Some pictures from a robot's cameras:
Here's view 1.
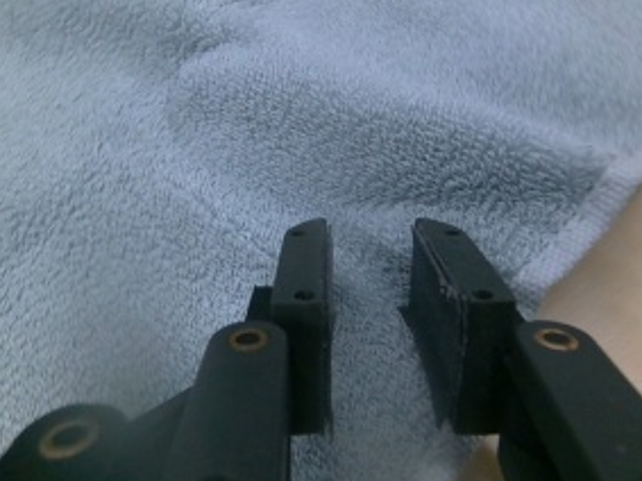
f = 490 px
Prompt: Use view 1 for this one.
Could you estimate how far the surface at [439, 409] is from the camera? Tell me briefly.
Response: The camera is 87 millimetres from the surface at [439, 409].

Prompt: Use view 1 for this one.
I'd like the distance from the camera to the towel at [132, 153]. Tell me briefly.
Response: That's 147 millimetres.

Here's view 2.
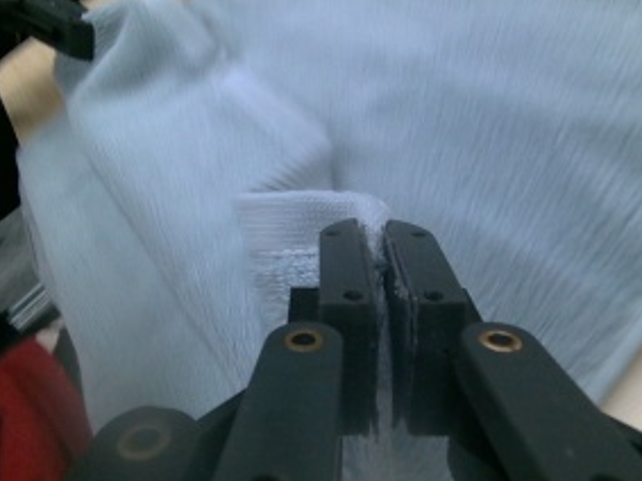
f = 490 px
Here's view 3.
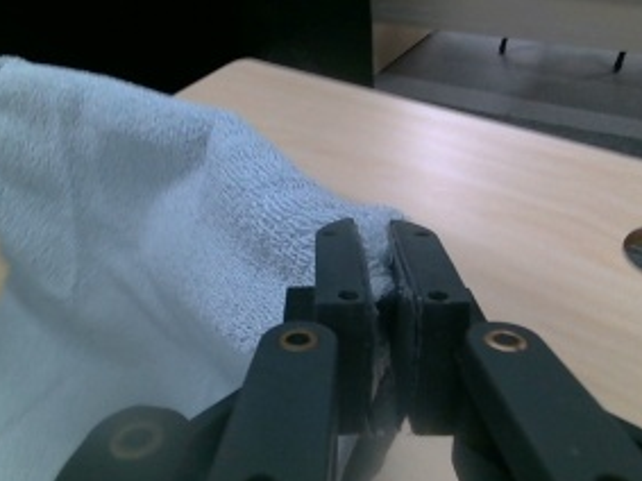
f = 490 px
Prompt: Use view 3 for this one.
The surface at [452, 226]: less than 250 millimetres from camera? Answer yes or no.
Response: No

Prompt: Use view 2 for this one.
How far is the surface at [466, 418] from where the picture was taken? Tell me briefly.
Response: That's 73 millimetres.

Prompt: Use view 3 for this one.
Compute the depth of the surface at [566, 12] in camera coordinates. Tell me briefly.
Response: The depth is 1291 millimetres.

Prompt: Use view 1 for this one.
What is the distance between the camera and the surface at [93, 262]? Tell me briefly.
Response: Around 124 millimetres.

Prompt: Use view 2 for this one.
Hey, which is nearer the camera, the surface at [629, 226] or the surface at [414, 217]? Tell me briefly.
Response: Looks like the surface at [629, 226].

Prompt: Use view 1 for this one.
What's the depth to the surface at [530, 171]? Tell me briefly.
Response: About 104 millimetres.

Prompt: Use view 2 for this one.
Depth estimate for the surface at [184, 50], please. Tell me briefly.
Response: 279 millimetres or so.

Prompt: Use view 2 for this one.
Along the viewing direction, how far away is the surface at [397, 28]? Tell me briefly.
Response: I'd estimate 248 millimetres.

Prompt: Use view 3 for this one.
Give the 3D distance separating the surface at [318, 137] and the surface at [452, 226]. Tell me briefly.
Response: I get 182 millimetres.

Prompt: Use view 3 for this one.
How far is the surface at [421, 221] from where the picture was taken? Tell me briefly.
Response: Close to 366 millimetres.

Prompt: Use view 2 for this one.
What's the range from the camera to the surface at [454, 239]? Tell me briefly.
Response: Close to 171 millimetres.

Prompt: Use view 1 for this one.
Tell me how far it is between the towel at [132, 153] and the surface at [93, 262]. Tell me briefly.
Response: About 39 millimetres apart.

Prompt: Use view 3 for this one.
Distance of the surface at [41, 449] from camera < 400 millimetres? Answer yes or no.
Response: Yes

